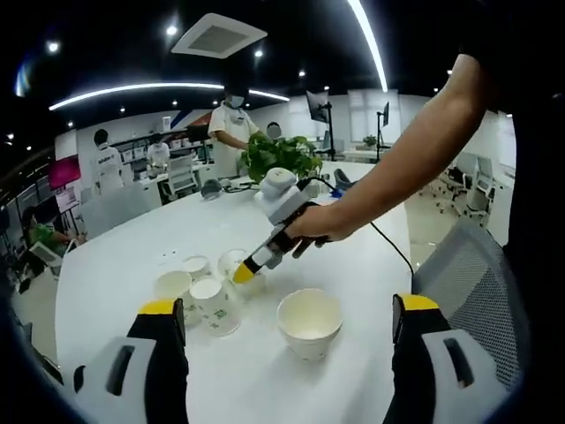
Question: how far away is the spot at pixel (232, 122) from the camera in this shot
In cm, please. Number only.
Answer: 148.3

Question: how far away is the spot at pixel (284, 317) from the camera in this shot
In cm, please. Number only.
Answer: 19.0

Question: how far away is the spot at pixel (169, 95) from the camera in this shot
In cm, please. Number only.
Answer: 357.2

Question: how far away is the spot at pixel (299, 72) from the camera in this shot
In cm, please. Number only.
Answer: 378.2

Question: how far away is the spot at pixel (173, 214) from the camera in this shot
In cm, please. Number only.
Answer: 81.1

